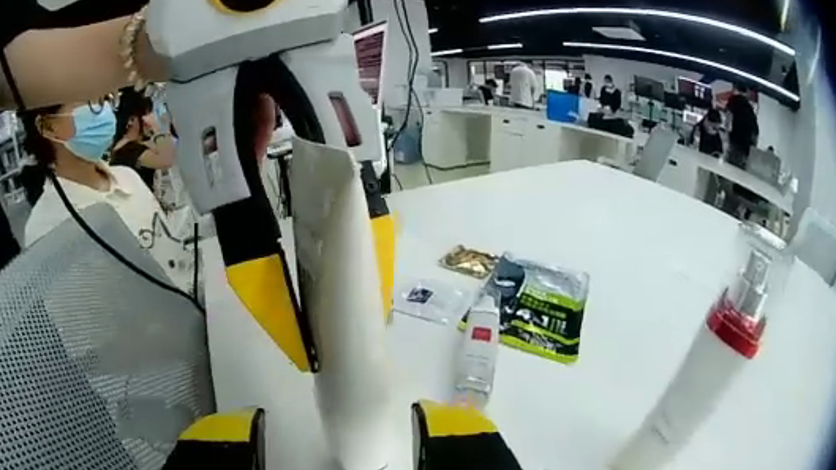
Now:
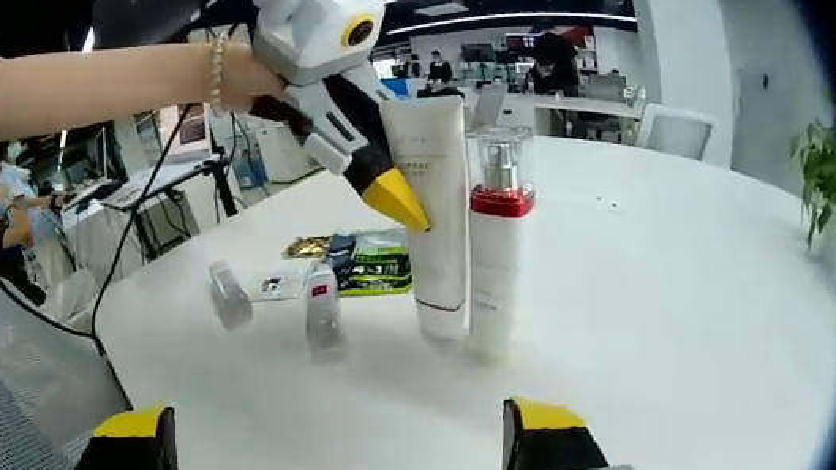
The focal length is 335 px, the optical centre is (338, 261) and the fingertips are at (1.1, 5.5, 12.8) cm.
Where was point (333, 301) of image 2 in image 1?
[493, 353]
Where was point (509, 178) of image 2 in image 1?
[756, 304]
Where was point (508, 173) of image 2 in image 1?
[759, 298]
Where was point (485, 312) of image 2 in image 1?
[654, 440]
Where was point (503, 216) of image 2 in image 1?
[737, 351]
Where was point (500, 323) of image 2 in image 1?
[660, 456]
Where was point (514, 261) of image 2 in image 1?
[714, 402]
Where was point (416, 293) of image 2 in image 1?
[578, 371]
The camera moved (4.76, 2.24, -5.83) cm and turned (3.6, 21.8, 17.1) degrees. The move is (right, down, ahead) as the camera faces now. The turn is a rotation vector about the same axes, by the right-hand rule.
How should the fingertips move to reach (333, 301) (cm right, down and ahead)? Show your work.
In image 1: (493, 353)
Lens distortion: too large to triangulate
Depth by eye ≈ 30.8 cm
Right of the camera = (x - centre x) · depth / focal length = (333 - 338) · 30.8 / 335 = -0.5 cm
Down from the camera = (y - centre y) · depth / focal length = (301 - 261) · 30.8 / 335 = 3.7 cm
From the fingertips = (right, down, depth) - fingertips = (-0.5, 3.7, 30.8) - (1.1, 5.5, 12.8) = (-1.6, -1.8, 18.0) cm
Between the fingers? no
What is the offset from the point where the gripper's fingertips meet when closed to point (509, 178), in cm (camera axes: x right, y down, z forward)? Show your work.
In image 1: (756, 304)
Lens distortion: too large to triangulate
Depth by eye ≈ 17.1 cm
Right of the camera ≈ 9.9 cm
Down from the camera ≈ -4.8 cm
From the fingertips = (right, down, depth) - fingertips = (9.9, -4.8, 17.1) - (1.1, 5.5, 12.8) = (8.8, -10.3, 4.3) cm
Between the fingers? no
